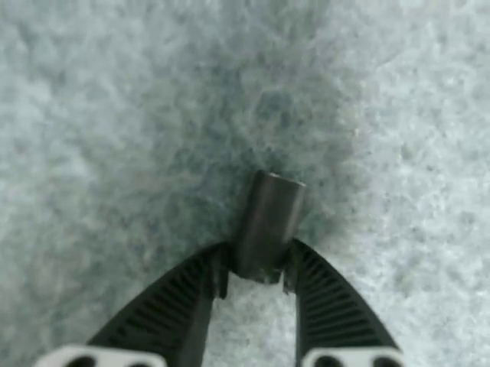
What length does the dark sleeve have, in centimeters? Number only.

3.4

Quick check: width of the dark sleeve, in centimeters? Number only.

1.6

Find the depth of the dark sleeve. Report lengths in centimeters. Number only.

10.2

